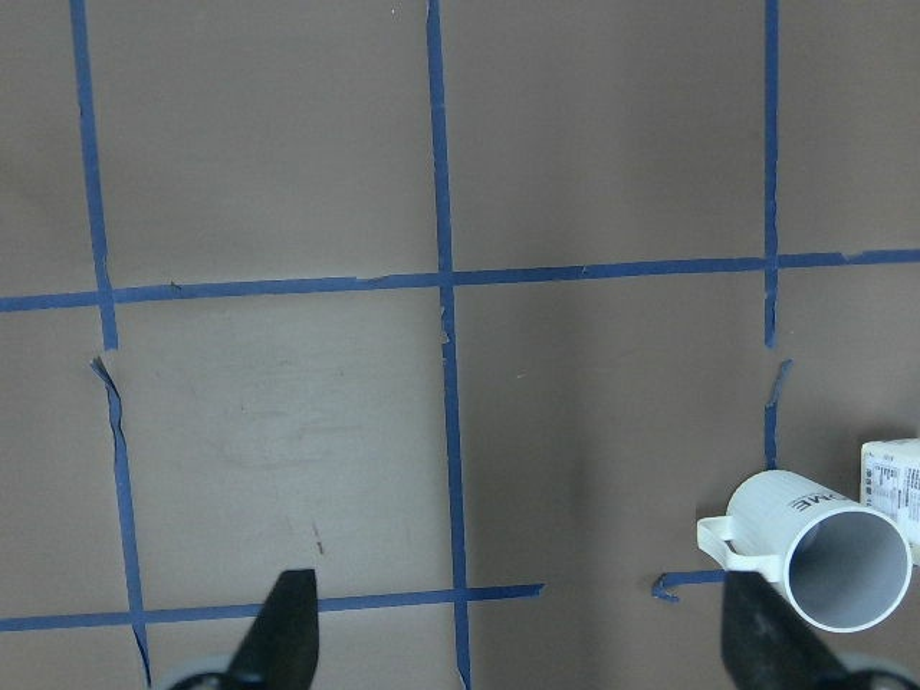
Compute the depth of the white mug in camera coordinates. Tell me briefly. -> The white mug sits about 462 mm away.
